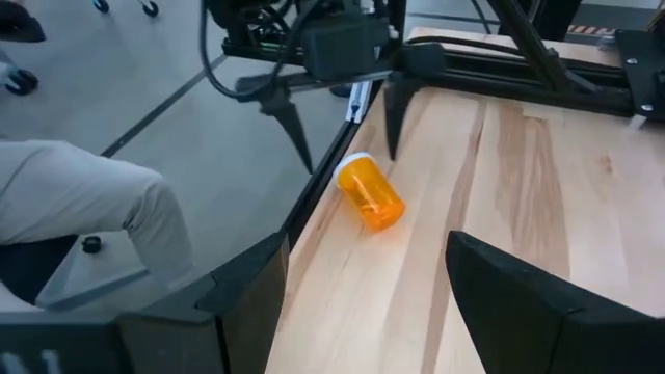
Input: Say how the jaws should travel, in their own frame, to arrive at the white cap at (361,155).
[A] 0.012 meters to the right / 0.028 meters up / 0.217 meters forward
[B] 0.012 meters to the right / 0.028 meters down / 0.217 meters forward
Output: B
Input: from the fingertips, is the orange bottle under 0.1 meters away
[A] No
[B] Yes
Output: A
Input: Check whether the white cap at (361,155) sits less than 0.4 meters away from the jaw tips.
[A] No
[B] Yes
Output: B
